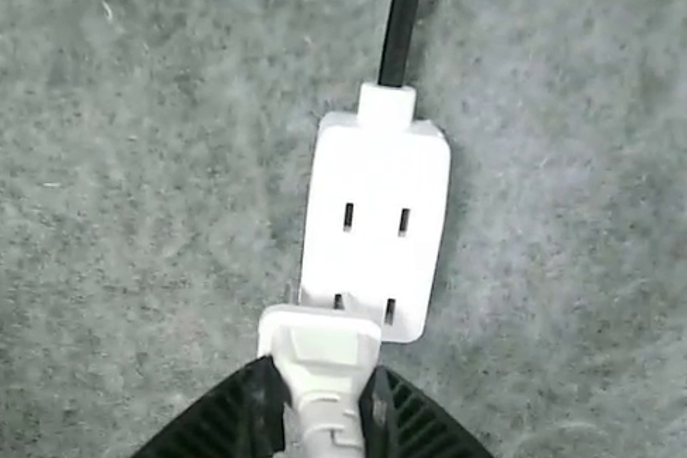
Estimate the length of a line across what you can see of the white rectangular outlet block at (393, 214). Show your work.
Real size ≈ 3.1 cm
Edge pixels: (307, 204), (444, 220)
Size in pixels = √((444 - 307)² + (220 - 204)²) = 138 px
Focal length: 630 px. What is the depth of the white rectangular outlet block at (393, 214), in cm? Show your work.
Distance = focal length × real size / size in pixels = 630 × 3.1 / 138 = 14.2 cm
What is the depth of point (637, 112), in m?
0.141
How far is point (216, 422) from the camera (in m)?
0.109
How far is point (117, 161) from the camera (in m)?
0.151
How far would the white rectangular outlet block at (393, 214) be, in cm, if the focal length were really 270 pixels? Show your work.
Distance = focal length × real size / size in pixels = 270 × 3.1 / 138 = 6.1 cm
